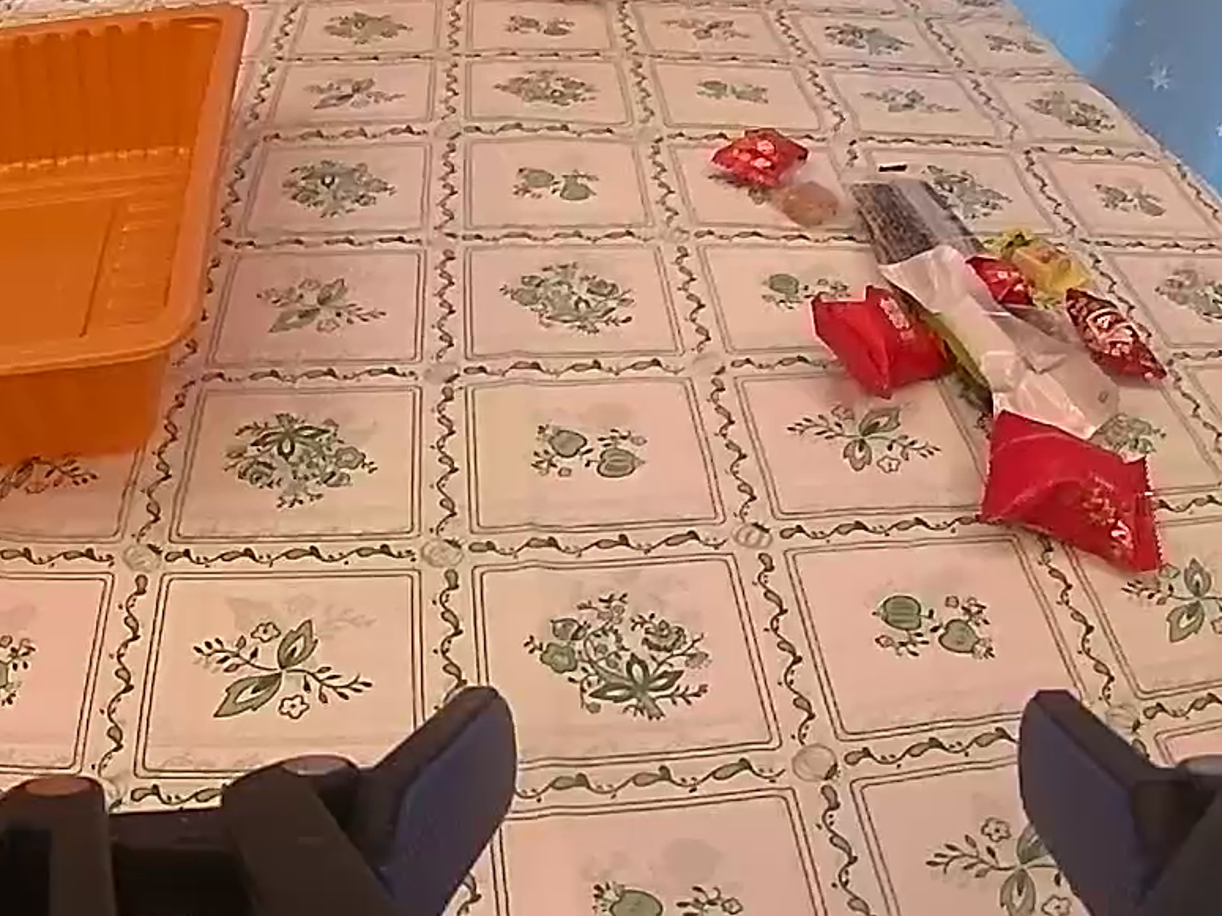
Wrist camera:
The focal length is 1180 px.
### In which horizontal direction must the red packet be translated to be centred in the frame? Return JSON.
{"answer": "left"}

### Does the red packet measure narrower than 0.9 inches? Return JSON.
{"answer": false}

